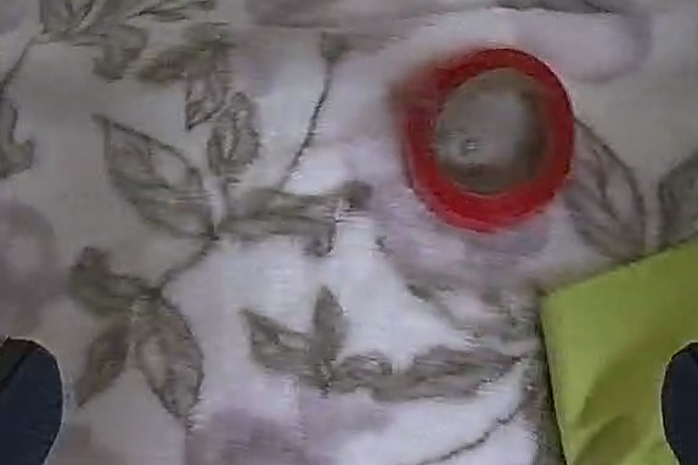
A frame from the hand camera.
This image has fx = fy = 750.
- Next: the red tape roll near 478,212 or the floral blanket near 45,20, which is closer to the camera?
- The red tape roll.
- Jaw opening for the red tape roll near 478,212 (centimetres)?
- 5.6 centimetres.
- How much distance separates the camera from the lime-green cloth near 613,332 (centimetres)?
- 21.2 centimetres.
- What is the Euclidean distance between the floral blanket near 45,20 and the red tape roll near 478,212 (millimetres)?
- 179 millimetres.
